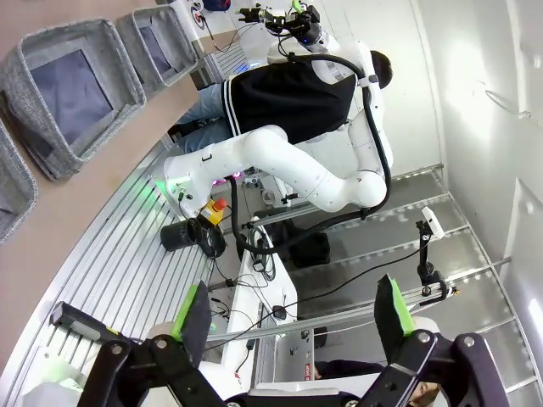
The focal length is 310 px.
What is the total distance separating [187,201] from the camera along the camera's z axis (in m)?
0.98

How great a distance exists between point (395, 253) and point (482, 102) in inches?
70.54

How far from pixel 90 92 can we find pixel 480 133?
9.741ft

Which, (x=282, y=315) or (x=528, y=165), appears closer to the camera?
(x=282, y=315)

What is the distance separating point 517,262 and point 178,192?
9.096ft

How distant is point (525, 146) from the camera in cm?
163.7

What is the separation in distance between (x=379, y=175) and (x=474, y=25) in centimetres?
198.3

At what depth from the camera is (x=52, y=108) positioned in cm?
40.3

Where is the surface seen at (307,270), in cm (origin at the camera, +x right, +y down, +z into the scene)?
(36.8, 69.9, 335.5)

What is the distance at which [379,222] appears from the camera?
3.51 meters

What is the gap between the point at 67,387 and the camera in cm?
38.6

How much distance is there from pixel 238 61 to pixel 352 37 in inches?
59.28

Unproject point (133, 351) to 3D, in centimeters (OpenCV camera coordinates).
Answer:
(-4.9, 5.0, 9.1)

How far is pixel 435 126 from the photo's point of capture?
11.488ft

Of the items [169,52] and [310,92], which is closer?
[169,52]

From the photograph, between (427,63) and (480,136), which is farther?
(427,63)

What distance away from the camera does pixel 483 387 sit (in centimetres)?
6.3

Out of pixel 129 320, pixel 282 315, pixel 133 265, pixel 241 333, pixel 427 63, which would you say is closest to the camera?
pixel 129 320

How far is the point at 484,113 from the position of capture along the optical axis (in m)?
2.15

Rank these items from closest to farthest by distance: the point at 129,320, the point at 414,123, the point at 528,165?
the point at 129,320
the point at 528,165
the point at 414,123

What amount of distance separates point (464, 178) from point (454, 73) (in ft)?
3.98

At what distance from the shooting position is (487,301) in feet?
7.59

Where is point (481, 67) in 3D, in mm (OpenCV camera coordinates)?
(1683, -1144, 1904)
